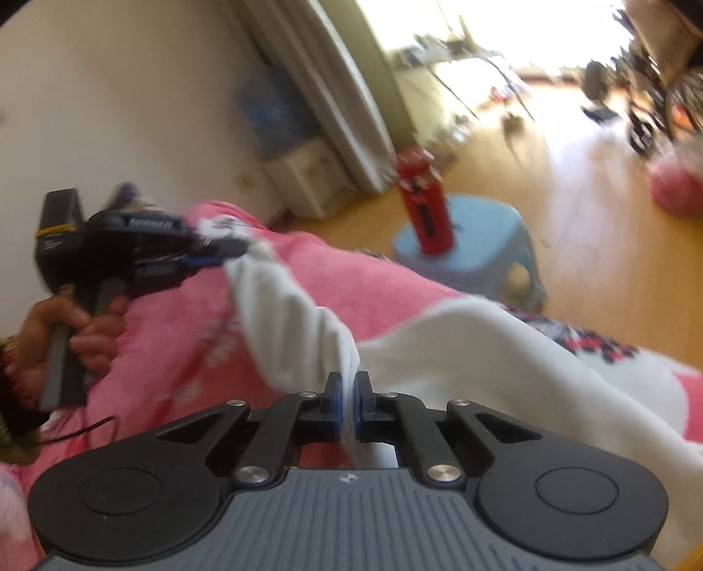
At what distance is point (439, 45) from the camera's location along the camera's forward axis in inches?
45.35

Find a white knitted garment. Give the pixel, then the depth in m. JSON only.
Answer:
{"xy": [286, 316], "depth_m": 0.199}

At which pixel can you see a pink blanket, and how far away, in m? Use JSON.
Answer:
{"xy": [175, 333], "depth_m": 0.371}

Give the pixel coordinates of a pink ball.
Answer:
(677, 185)

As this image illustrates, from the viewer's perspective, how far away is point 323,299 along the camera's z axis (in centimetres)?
29.1

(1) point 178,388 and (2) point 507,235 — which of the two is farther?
(2) point 507,235

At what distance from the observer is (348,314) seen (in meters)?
0.264

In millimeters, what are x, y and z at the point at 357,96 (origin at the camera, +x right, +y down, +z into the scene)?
(33, -846, 1174)

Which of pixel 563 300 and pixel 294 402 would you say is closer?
pixel 294 402

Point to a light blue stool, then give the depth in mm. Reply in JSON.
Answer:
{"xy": [478, 250], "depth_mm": 583}

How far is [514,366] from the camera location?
0.147 m

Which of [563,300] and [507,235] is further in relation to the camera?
[563,300]

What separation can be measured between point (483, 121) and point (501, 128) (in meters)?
0.193

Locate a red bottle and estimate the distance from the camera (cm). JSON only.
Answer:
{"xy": [424, 211], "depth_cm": 55.0}

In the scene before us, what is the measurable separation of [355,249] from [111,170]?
1.109 metres

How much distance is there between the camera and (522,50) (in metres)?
1.722

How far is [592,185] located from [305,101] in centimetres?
121.0

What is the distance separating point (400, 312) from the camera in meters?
0.246

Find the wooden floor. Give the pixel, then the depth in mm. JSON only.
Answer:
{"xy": [571, 185], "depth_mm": 972}

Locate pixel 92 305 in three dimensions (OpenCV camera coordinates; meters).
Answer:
(-0.207, 0.004, 0.205)

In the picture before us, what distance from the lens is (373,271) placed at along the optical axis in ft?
0.977

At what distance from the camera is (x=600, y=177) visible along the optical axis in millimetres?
928

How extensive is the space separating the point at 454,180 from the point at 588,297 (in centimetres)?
81.2
